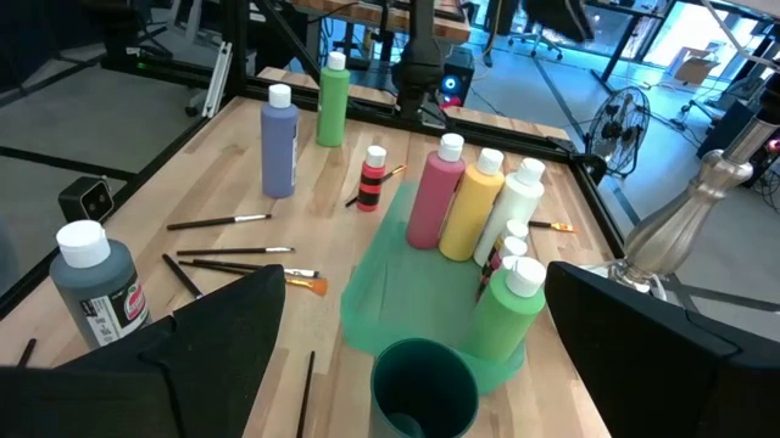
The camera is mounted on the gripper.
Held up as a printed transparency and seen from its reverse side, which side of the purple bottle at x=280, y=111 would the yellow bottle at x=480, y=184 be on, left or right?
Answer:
left
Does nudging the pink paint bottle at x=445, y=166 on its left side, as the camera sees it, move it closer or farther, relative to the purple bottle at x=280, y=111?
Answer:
farther
